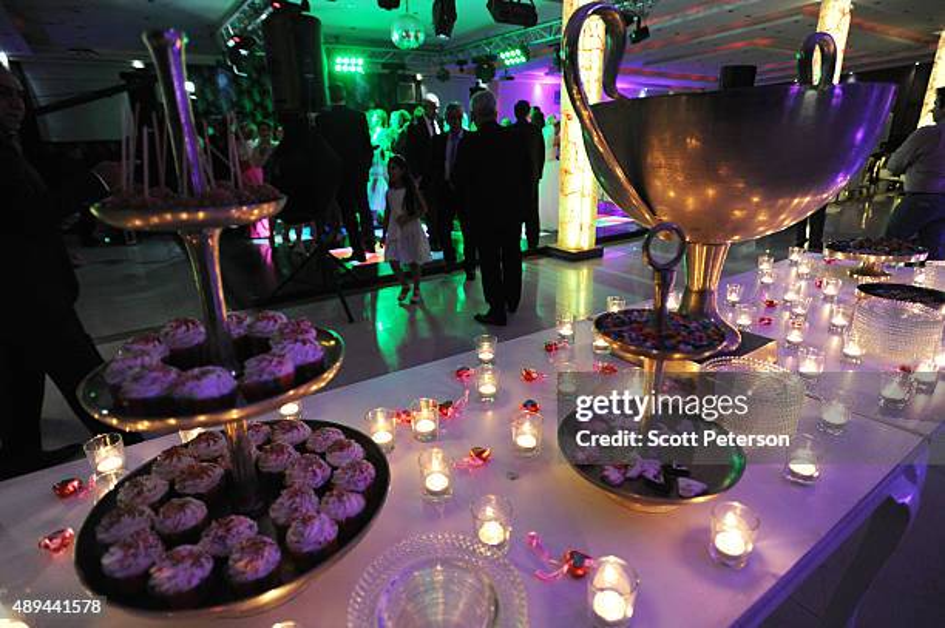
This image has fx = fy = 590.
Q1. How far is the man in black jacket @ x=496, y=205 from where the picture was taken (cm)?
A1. 421.5cm

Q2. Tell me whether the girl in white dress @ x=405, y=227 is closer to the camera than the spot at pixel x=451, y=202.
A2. Yep

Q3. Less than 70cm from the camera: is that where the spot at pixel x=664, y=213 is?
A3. Nope

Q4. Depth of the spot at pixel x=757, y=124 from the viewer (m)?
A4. 1.181m

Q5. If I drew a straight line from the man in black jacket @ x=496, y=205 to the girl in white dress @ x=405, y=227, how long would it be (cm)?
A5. 102.0cm

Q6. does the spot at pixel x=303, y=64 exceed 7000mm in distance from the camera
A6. Nope

